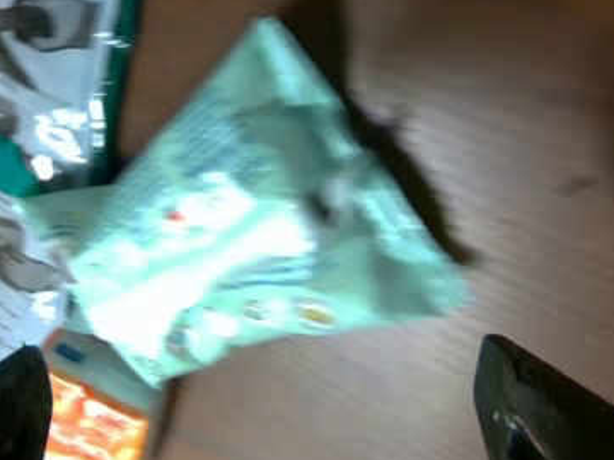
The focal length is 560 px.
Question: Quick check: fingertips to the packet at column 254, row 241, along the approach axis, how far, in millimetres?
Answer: 42

